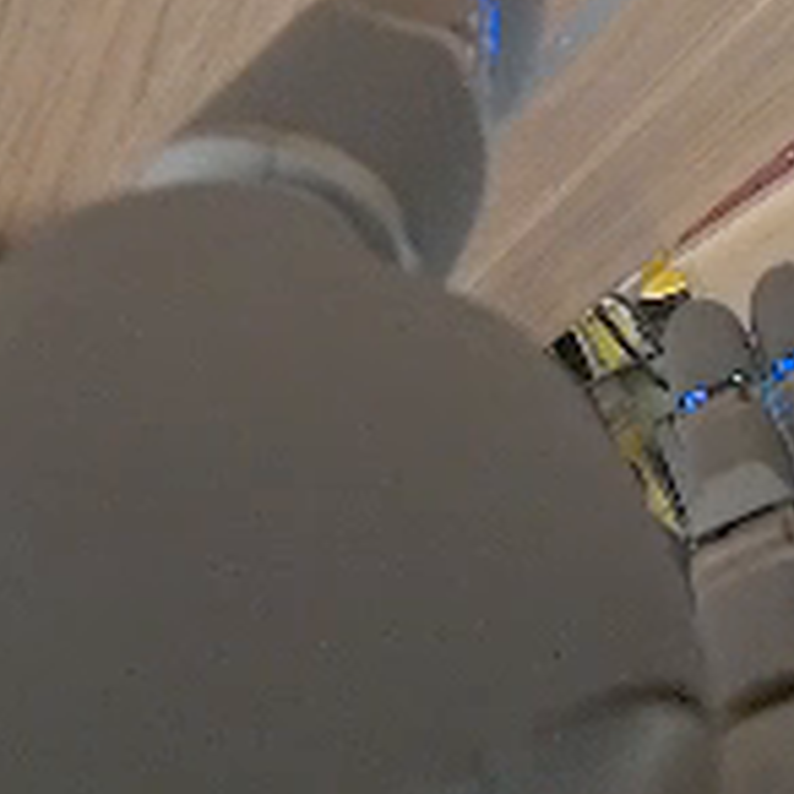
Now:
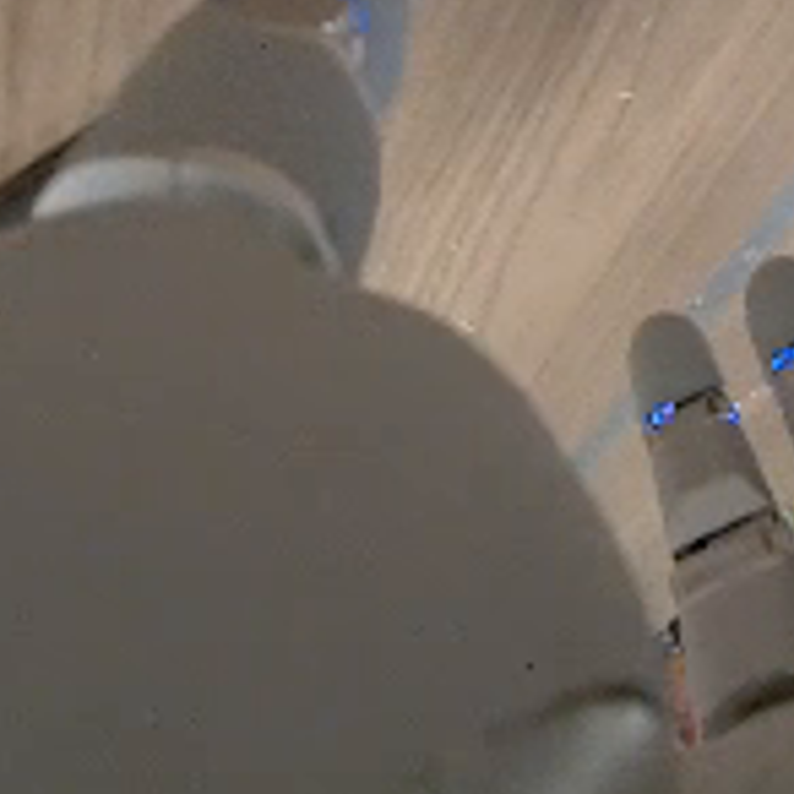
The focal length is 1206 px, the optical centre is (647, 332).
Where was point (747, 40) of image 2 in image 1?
out of view
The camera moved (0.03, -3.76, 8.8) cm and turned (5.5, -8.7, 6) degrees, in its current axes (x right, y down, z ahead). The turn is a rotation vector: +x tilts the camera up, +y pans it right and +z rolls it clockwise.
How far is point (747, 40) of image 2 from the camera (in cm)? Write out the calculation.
Match in image 1: out of view, so can't triangulate
Depth by eye ≈ 29.3 cm
